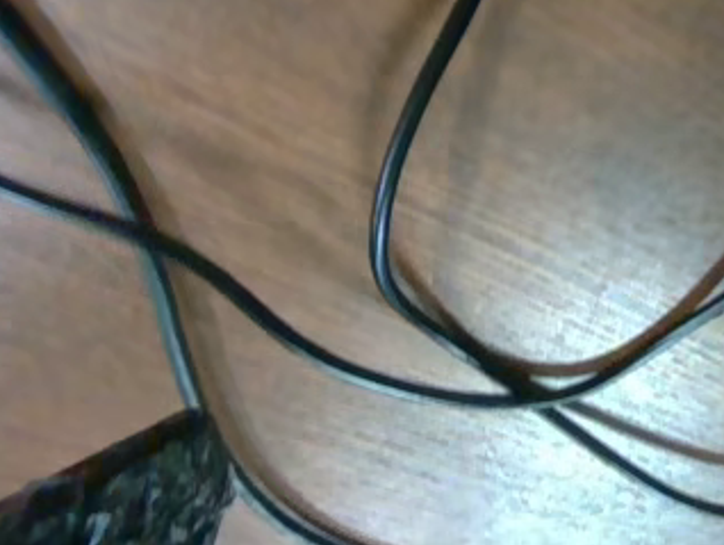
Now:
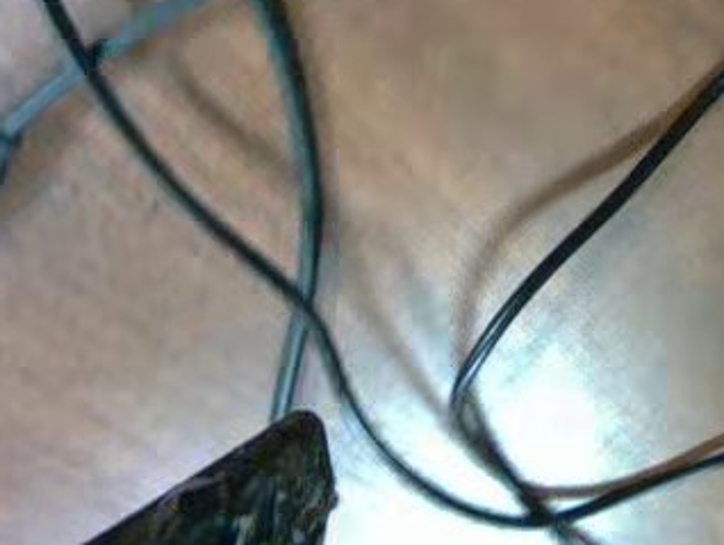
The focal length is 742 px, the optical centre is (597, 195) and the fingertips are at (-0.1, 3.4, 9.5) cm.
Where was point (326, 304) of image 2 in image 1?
[169, 212]
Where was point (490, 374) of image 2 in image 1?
[411, 232]
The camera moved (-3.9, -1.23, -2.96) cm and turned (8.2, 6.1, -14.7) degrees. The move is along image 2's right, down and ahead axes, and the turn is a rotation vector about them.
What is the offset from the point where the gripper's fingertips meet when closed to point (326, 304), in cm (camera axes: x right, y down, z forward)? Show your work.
Match in image 1: (169, 212)
Lens distortion: small
Without the rotation = (169, 212) rotated by (-8.2, -6.1, 14.7) degrees = (52, 194)
Disparity in x = 52 - 326 = -274 px
Pixels from centre = 52 - 597 = -545 px
Depth = (focal length * move right - pixels from centre * move ahead) / disparity = (742 * (-3.9) - (-545) * (-2.96)) / (-274) = (-2893.8 - 1613.2) / (-274) = -4507 / (-274) = 16.4 cm
Right of the camera = (x - centre x) * depth / focal length = (326 - 597) * 16.4 / 742 = -6.0 cm
Down from the camera = (y - centre y) * depth / focal length = (304 - 195) * 16.4 / 742 = 2.4 cm
From the fingertips = (right, down, depth) - fingertips = (-6.0, 2.4, 16.4) - (-0.1, 3.4, 9.5) = (-5.9, -1.0, 6.9) cm
Between the fingers? no
